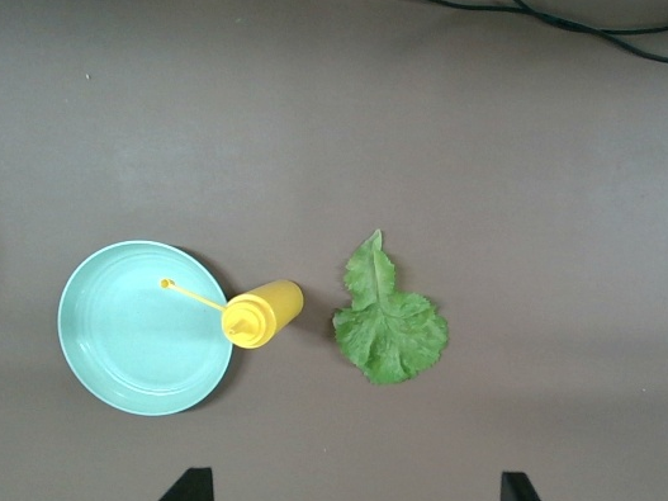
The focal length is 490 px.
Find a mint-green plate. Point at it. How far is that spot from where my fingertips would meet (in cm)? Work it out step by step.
Where the fingertips would meet: at (360, 482), depth: about 16.4 cm
Mint-green plate: at (137, 341), depth: about 56.2 cm
Forward = object depth - fingertip depth = 56.2 - 16.4 = 39.8 cm
Right of the fingertips: about -28.4 cm
Down from the fingertips: about -1.6 cm
Straight-line distance = sqrt(forward^2 + right^2 + down^2) = sqrt(39.8^2 + (-28.4)^2 + (-1.6)^2) = 48.9 cm
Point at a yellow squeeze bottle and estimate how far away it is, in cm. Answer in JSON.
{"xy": [261, 315], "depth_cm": 41.0}
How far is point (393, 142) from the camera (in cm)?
53.5
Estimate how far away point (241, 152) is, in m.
0.54
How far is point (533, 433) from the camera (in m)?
0.57
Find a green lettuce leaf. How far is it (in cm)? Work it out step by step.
Pixel: (389, 322)
Edge pixels: (345, 269), (420, 372)
Apparent span = sqrt((420 - 345)^2 + (372 - 269)^2) = 127 px
Real span: about 14.6 cm
Depth = focal length * real span / apparent span = 490 * 14.6 / 127 = 56.3 cm
